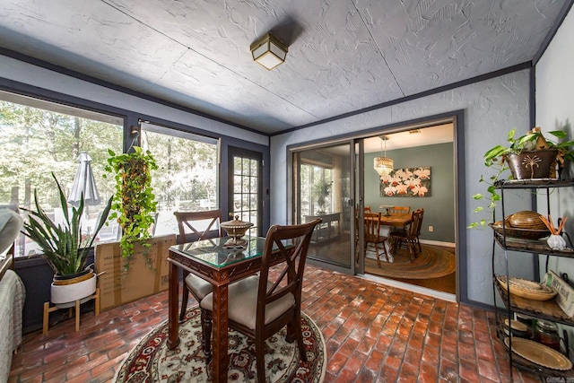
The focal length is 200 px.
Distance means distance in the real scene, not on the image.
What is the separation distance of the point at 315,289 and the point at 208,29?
2792 millimetres

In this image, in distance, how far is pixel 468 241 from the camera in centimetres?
217

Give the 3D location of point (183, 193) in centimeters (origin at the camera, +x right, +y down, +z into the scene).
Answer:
(-147, 3, 291)

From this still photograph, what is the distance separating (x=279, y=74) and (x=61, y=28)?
5.63 feet

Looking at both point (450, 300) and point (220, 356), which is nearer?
point (220, 356)

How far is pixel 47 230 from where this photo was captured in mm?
1865

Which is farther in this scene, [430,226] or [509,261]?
[430,226]

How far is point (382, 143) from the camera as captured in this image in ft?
16.1

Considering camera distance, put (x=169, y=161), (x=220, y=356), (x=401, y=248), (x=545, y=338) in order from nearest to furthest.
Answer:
(x=220, y=356) < (x=545, y=338) < (x=169, y=161) < (x=401, y=248)

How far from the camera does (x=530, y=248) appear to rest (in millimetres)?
1271

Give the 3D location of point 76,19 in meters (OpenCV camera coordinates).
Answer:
(-1.49, -1.22, 1.46)

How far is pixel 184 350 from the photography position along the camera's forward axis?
5.00 feet

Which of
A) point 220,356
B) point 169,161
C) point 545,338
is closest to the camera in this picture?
point 220,356

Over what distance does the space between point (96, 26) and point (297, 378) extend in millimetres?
2824

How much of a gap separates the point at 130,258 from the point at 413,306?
121 inches

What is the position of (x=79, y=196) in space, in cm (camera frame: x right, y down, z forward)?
(-210, 5, 208)

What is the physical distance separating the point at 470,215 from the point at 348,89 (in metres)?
1.92

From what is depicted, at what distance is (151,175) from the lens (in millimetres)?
2516

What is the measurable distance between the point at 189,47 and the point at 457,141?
282 centimetres

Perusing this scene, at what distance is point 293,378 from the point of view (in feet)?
4.23

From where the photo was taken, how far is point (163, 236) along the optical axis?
252 cm

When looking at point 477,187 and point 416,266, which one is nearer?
point 477,187

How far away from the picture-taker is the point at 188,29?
154 cm
